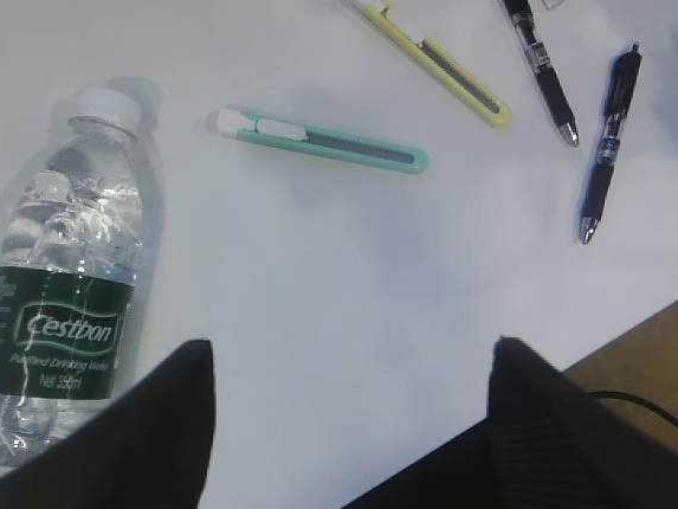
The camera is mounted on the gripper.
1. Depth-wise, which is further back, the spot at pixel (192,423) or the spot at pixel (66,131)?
From the camera's viewpoint, the farther of the spot at pixel (192,423) and the spot at pixel (66,131) is the spot at pixel (66,131).
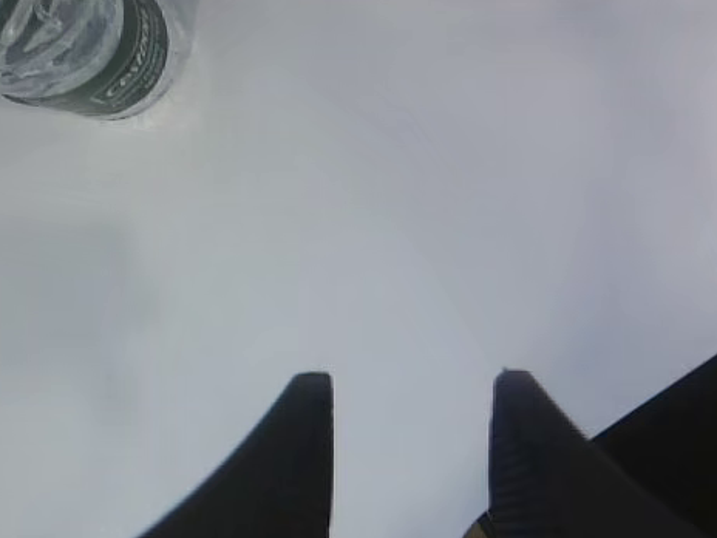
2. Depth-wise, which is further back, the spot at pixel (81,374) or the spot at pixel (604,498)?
From the camera's viewpoint, the farther of the spot at pixel (81,374) and the spot at pixel (604,498) is the spot at pixel (81,374).
